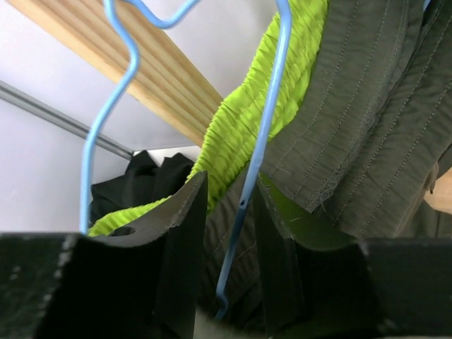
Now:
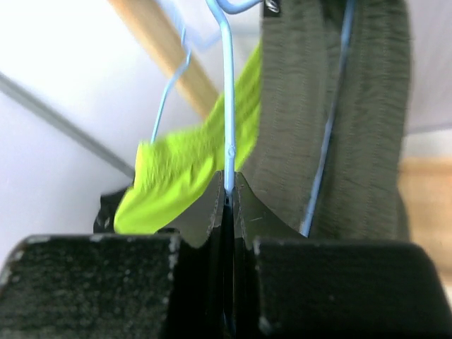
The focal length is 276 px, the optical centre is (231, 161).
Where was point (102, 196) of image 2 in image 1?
[92, 187]
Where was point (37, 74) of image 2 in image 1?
out of view
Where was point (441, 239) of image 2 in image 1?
out of view
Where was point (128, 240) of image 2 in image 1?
on the gripper
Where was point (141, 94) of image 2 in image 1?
hidden
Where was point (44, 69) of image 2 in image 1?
out of view
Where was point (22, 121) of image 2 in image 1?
out of view
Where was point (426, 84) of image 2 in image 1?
out of view
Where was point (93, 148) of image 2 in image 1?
[77, 132]
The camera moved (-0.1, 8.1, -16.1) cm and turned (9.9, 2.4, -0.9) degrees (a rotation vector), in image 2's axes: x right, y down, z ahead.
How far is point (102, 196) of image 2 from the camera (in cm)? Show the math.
In image 1: (92, 187)
Lens distortion: small
Without the rotation = (92, 187) rotated by (-9.9, -2.4, 0.9) degrees = (72, 235)
Shift in y = 235 − 196 = 39 px
Pixels from centre = 235 − 161 = 74 px
Depth = (focal length × move down − pixels from centre × move ahead) ÷ shift = (276 × 8.1 − 74 × (-16.1)) ÷ 39 = (2235.6 − (-1191.4)) ÷ 39 = 3427 ÷ 39 = 87.9 cm
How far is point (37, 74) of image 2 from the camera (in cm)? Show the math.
In image 1: out of view, so can't triangulate
Estimated depth ≈ 64.6 cm
